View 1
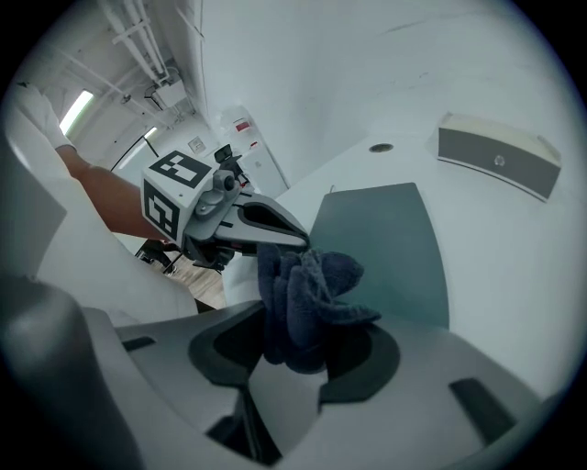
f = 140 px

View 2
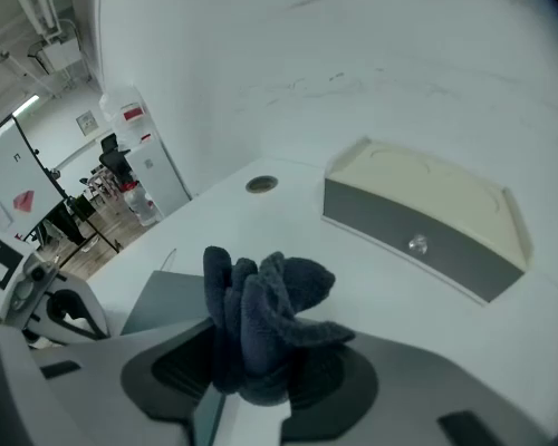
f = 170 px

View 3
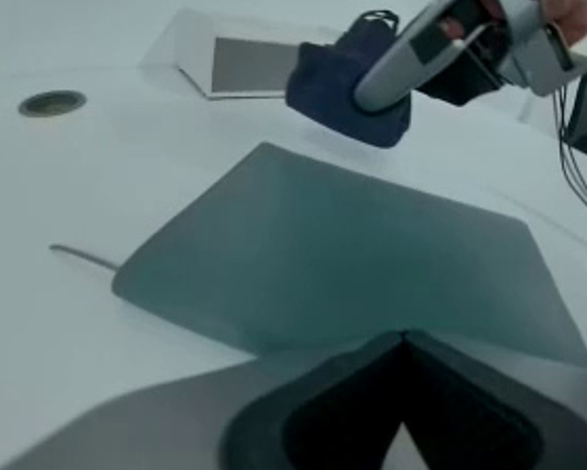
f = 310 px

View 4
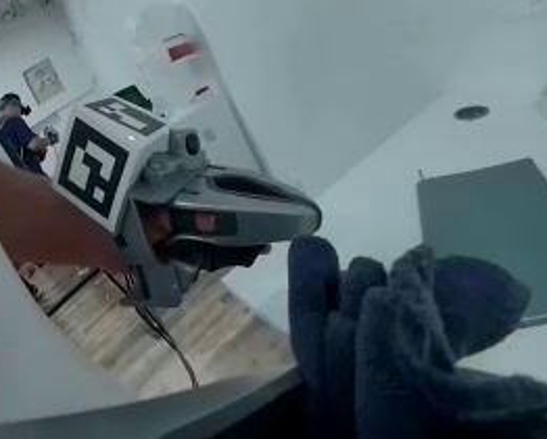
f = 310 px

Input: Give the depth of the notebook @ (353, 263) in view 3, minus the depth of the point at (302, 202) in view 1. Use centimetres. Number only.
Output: -12.7
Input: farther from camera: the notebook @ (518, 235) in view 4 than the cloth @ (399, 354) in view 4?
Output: Yep
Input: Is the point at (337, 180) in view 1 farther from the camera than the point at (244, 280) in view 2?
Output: Yep
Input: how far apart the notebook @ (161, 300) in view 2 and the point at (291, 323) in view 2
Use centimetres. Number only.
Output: 17.3
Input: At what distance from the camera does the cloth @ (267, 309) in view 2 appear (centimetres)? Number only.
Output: 7.8
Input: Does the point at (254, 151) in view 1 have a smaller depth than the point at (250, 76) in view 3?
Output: Nope
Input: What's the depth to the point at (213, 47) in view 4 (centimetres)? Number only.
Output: 130.4
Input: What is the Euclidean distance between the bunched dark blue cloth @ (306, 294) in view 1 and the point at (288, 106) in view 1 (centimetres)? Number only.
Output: 89.9
